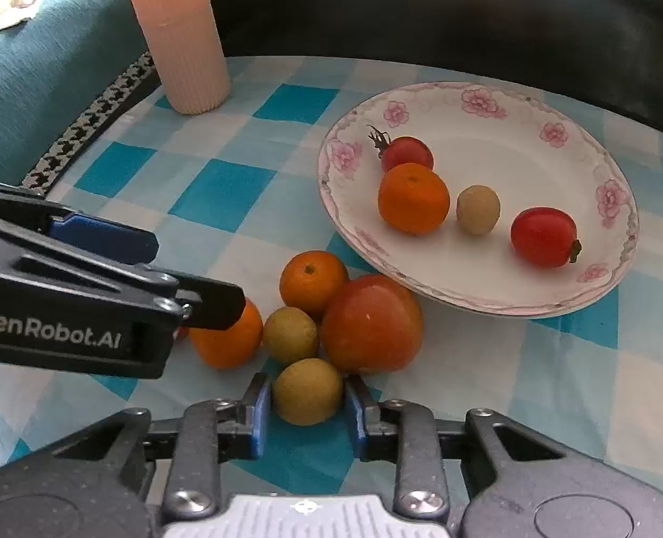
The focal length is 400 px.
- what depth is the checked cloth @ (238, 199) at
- 24.4 cm
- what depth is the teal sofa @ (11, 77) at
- 19.8 cm
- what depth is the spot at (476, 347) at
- 17.4 cm
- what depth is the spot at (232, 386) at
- 17.3 cm
